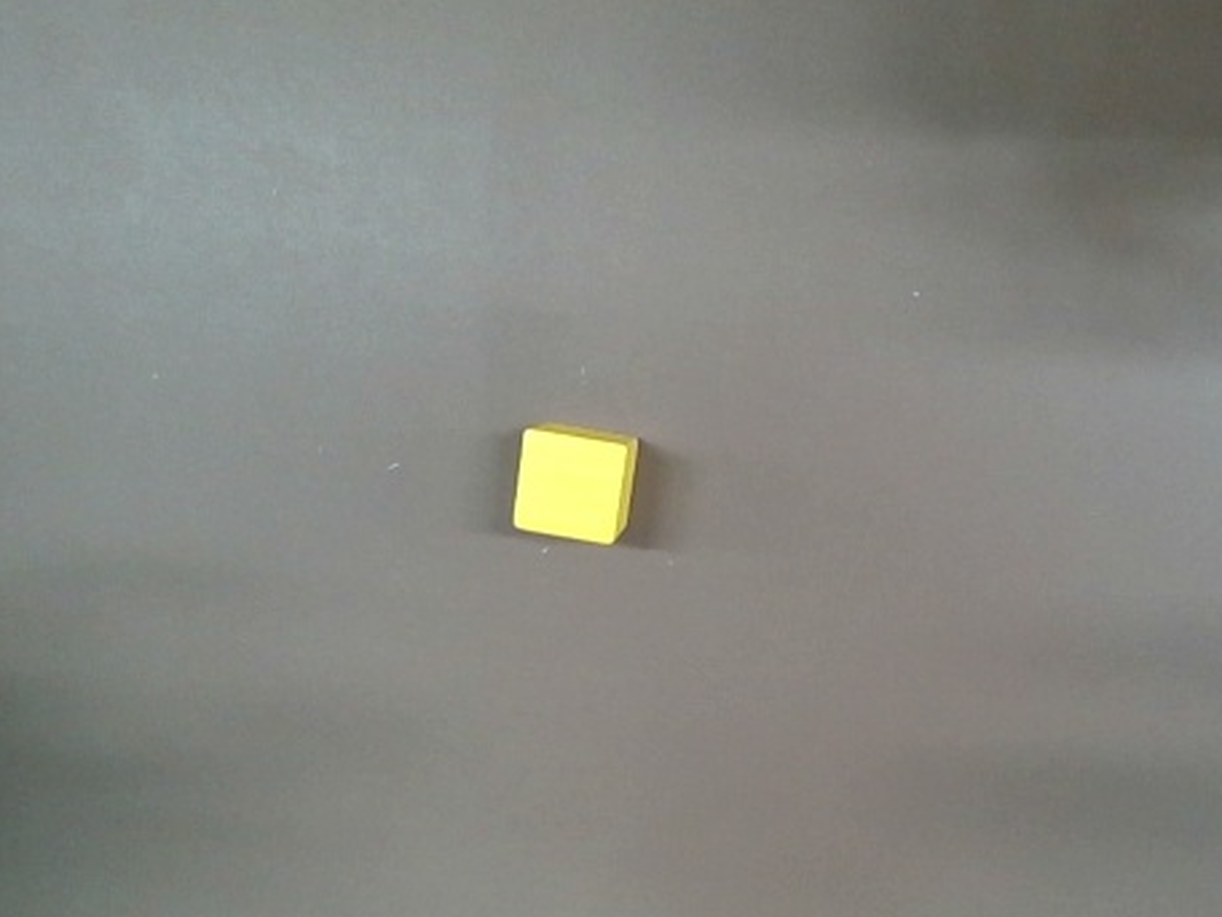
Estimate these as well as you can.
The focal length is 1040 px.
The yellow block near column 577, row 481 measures 5 centimeters across.
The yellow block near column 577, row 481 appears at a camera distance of 50 centimeters.
